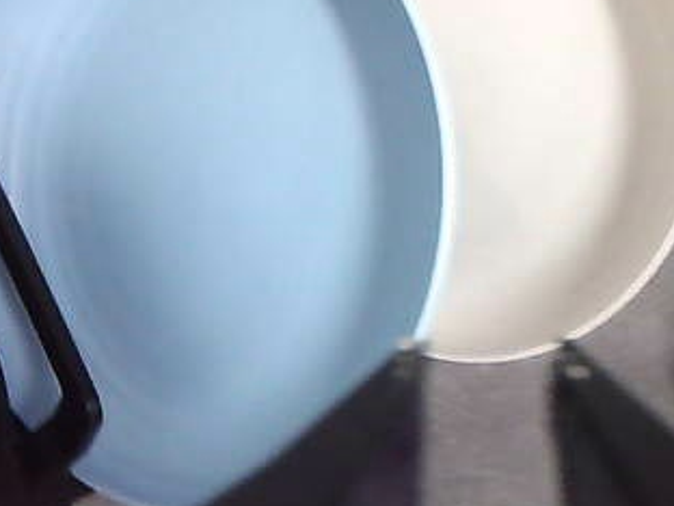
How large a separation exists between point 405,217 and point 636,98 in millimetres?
105

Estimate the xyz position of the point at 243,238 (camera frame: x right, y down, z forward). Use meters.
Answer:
(-0.030, -0.005, 0.324)

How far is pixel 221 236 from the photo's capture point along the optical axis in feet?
1.08

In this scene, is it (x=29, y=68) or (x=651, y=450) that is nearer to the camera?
(x=651, y=450)

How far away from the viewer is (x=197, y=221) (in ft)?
1.09

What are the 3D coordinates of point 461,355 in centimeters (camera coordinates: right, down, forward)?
(4.5, 3.7, 35.4)

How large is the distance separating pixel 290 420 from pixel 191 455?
3.8cm

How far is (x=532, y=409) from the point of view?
1.404 feet

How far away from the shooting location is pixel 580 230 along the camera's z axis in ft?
1.13

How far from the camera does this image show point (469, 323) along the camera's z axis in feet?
1.20

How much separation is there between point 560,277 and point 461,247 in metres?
0.04

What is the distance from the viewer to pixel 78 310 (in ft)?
1.16

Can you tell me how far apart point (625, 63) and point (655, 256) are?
0.07 m

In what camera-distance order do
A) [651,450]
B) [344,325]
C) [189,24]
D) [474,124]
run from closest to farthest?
[651,450]
[344,325]
[189,24]
[474,124]

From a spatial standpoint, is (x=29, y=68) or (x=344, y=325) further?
(x=29, y=68)

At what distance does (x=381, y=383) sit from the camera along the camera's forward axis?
0.387 ft

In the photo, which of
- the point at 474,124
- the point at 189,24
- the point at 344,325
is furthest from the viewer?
the point at 474,124

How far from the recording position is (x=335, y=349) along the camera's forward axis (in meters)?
0.30

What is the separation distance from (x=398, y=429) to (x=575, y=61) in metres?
0.27

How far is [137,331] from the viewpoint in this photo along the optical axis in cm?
34.4

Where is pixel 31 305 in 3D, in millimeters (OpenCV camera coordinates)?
(-93, 16, 326)

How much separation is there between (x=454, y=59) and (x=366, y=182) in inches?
3.82
